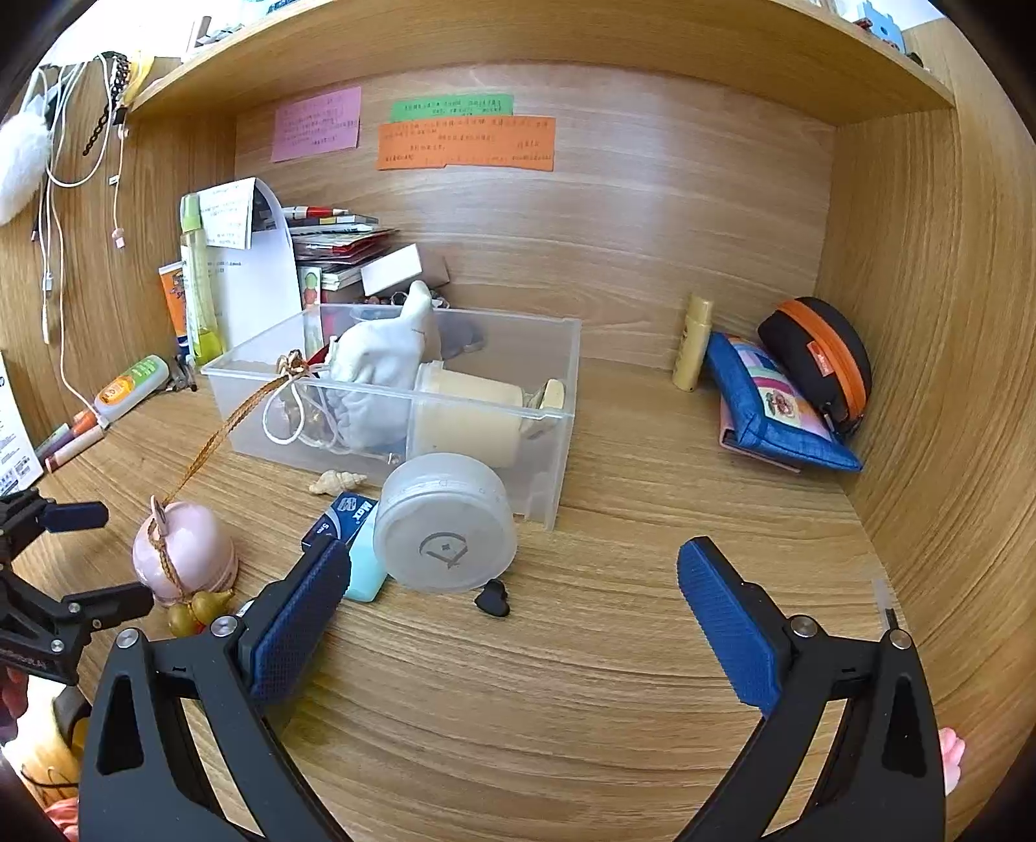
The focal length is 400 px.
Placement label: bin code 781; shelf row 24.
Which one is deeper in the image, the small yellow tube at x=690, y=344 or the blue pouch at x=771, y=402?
the small yellow tube

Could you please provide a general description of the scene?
The photo shows a wooden desk with a shelf above it, viewed from between the blue-padded jaws of a gripper. A clear plastic bin holding assorted items stands on the desk, with papers, bottles, pouches and other small objects around it. Part of another gripper is visible at the left, and cables hang nearby.

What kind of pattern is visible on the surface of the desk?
The surface of the desk displays a wood-grain pattern.

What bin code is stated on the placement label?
The bin code stated on the placement label is 781.

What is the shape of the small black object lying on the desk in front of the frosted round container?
The small black object is shaped like a heart.

